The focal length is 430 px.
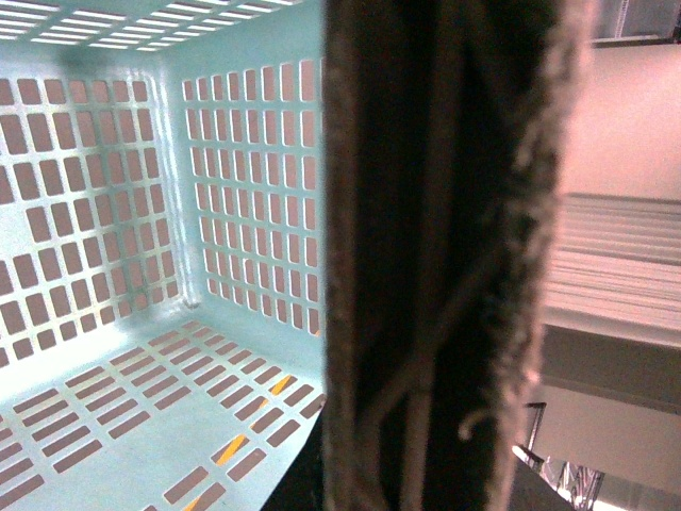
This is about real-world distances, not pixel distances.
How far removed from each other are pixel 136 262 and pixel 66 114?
11.0 cm

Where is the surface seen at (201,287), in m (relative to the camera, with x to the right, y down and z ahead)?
(-0.114, 0.022, 0.350)

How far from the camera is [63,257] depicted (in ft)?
0.91

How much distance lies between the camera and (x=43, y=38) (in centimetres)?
23.1

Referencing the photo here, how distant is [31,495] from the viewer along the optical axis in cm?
21.9

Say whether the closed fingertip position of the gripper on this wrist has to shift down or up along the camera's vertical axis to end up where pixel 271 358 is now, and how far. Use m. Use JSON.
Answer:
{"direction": "down", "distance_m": 0.051}

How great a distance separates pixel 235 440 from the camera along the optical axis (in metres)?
0.25

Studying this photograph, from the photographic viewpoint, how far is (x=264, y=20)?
9.17 inches

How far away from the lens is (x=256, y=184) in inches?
11.22

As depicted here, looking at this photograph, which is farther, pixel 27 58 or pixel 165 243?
pixel 165 243

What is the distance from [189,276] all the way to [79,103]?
146mm

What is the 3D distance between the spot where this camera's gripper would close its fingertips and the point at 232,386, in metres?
0.21

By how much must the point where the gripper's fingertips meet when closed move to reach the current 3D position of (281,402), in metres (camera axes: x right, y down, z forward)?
(-0.047, 0.071, 0.173)

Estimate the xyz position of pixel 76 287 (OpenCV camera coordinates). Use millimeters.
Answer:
(-181, 18, 289)

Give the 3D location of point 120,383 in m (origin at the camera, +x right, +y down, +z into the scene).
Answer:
(-0.149, 0.083, 0.287)

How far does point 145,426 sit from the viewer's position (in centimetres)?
25.7

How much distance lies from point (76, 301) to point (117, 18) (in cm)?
18.4

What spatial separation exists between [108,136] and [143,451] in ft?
0.65

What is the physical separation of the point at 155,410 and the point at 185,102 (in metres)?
0.21

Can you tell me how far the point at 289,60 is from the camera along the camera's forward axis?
237mm

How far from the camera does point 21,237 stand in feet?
0.85

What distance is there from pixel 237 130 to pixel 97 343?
0.18 meters
